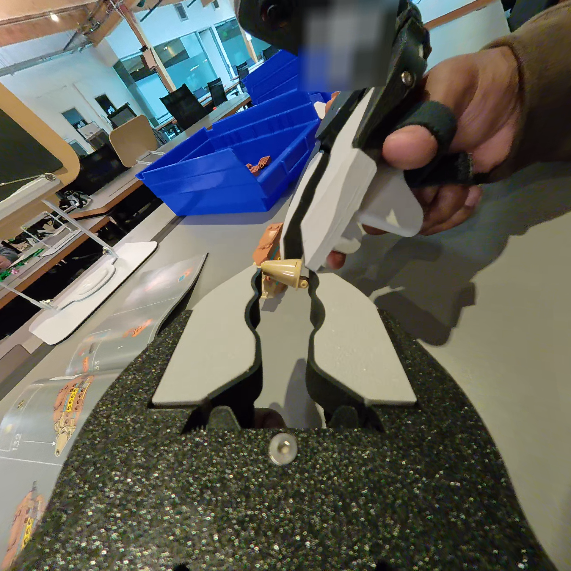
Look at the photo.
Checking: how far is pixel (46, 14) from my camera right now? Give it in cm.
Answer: 463.4 centimeters.
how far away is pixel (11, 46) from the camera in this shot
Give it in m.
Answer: 4.649 meters.
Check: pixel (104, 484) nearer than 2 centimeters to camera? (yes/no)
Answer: No.
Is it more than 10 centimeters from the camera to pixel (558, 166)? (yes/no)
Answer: Yes.
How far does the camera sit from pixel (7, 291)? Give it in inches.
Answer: 46.4 inches.
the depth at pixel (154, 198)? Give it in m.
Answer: 1.914 meters.
